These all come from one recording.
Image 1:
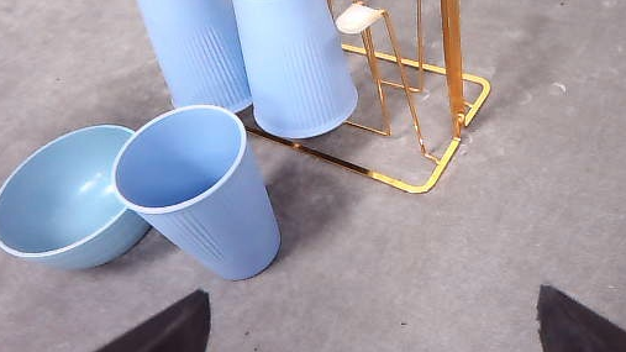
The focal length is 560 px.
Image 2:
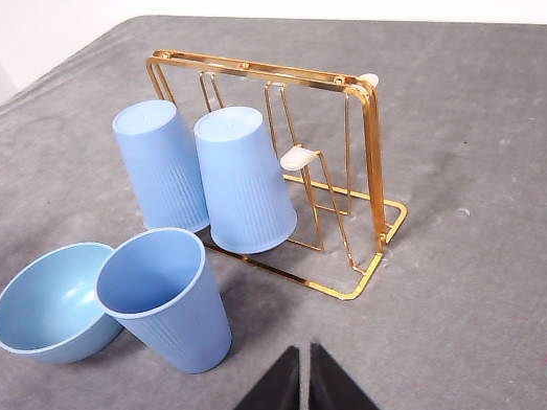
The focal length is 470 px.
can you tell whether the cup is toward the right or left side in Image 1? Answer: Left
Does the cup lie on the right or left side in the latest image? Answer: Left
